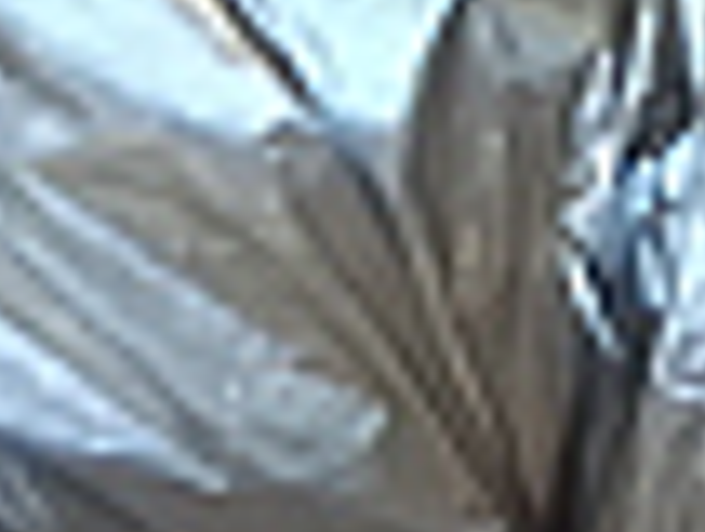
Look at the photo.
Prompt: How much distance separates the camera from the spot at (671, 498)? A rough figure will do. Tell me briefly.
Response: The spot at (671, 498) lies at roughly 12 cm from the camera.

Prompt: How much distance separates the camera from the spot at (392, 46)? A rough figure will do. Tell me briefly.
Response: The spot at (392, 46) lies at roughly 12 cm from the camera.

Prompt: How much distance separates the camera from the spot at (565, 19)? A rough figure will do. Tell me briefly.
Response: The spot at (565, 19) lies at roughly 12 cm from the camera.

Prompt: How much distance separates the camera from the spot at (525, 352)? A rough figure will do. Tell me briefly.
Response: The spot at (525, 352) lies at roughly 13 cm from the camera.

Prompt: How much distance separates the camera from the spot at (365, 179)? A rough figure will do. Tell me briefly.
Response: The spot at (365, 179) lies at roughly 12 cm from the camera.

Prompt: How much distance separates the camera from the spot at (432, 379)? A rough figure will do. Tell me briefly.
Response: The spot at (432, 379) lies at roughly 13 cm from the camera.

